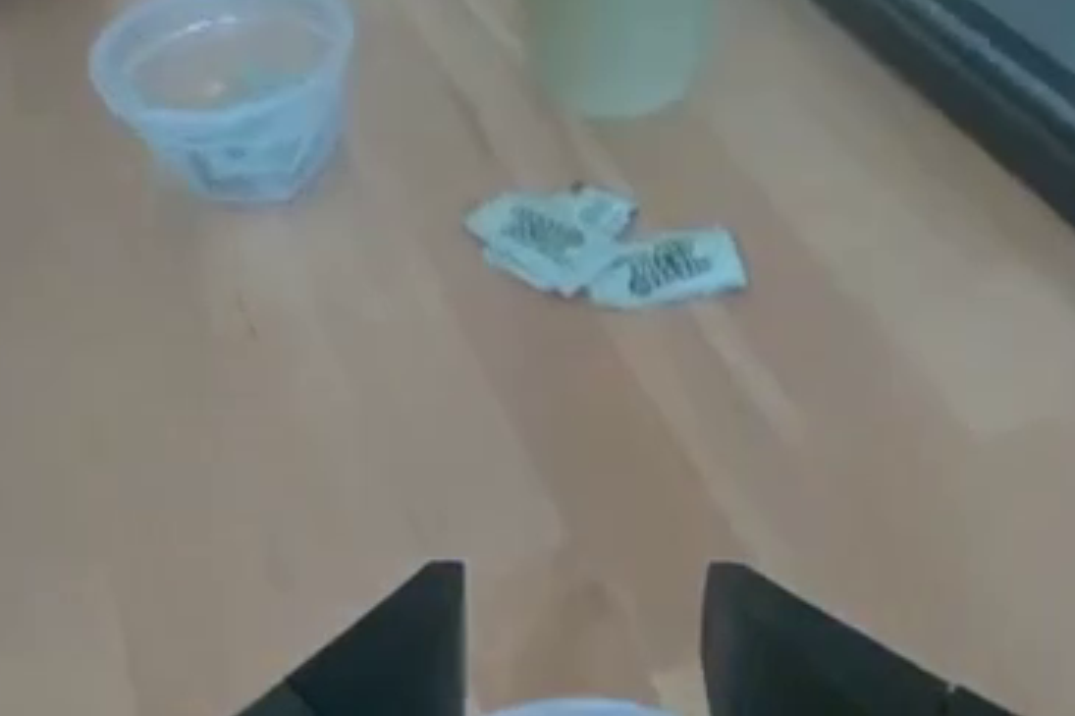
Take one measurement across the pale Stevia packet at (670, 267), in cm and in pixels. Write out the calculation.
Physical size: about 6.0 cm
Opposite edges: (591, 283), (738, 254)
Size in pixels = sqrt((738 - 591)^2 + (283 - 254)^2) = 150 px
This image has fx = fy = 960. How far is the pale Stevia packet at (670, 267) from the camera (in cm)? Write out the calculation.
Distance = focal length * physical size / size in pixels = 960 * 6.0 / 150 = 38.4 cm
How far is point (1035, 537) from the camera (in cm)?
29.7
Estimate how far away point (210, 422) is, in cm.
33.7
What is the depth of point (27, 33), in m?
0.492
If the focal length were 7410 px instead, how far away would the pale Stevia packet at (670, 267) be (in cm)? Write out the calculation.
Distance = focal length * physical size / size in pixels = 7410 * 6.0 / 150 = 296.4 cm
